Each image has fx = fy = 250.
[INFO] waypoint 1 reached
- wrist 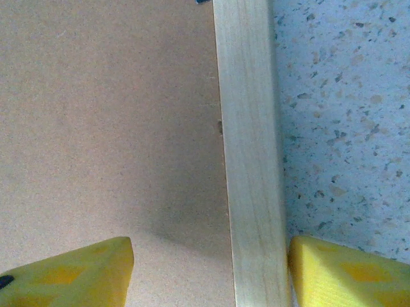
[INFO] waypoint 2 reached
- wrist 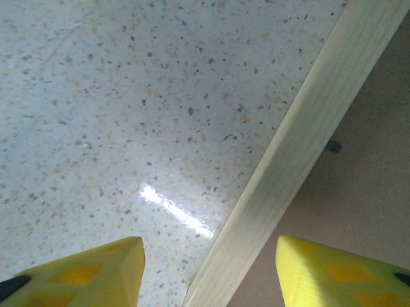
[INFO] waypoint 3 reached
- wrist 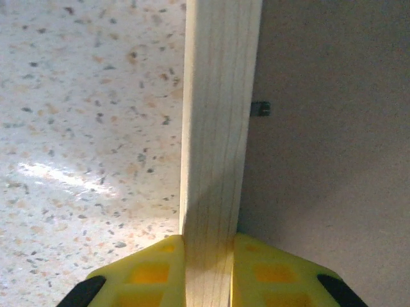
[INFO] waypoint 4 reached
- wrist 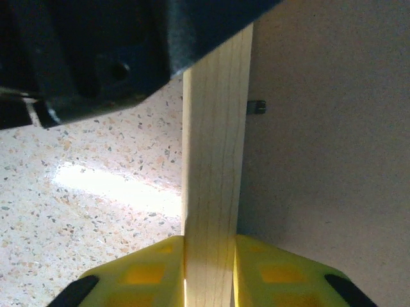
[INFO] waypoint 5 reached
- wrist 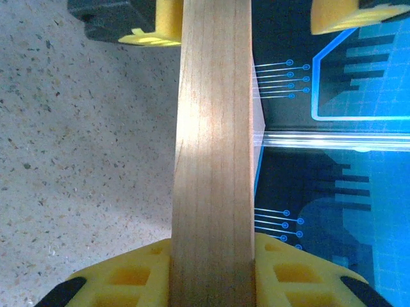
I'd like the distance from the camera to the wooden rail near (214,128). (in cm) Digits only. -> 7.9
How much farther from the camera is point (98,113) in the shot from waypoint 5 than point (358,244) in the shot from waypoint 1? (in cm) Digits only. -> 9.2
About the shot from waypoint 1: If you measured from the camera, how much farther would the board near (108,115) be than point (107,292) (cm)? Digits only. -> 5.3
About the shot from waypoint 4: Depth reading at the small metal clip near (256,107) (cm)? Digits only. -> 13.6
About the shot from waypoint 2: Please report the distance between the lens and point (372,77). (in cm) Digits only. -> 11.8
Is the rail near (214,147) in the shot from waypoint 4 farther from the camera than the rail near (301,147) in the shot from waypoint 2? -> No
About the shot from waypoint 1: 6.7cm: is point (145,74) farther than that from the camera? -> Yes
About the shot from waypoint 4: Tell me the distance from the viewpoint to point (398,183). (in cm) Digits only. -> 15.5
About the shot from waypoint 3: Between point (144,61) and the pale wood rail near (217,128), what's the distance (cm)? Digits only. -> 3.9
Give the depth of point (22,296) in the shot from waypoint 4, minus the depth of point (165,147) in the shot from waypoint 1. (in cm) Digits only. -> 5.2
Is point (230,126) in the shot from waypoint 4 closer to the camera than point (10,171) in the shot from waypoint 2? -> Yes
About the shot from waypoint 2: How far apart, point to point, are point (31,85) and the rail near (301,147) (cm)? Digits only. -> 16.0
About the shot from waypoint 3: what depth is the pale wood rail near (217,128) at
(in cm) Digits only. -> 7.2
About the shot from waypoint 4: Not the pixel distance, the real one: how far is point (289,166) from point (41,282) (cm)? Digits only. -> 18.1
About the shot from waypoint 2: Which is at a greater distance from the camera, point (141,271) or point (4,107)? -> point (4,107)
